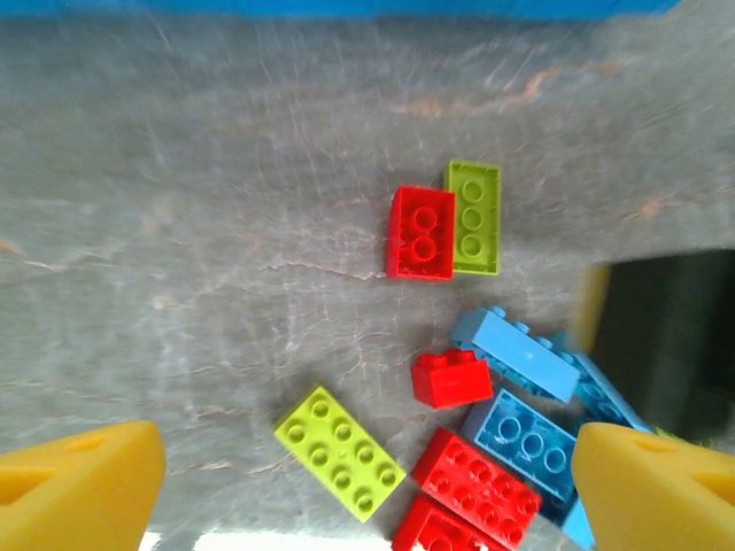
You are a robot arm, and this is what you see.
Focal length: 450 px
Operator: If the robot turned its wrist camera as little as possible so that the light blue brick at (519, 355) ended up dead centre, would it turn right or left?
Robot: right
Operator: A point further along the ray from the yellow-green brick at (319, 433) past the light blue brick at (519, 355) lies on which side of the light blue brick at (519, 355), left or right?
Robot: right
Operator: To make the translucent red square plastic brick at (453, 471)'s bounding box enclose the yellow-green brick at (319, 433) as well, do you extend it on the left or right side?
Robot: left
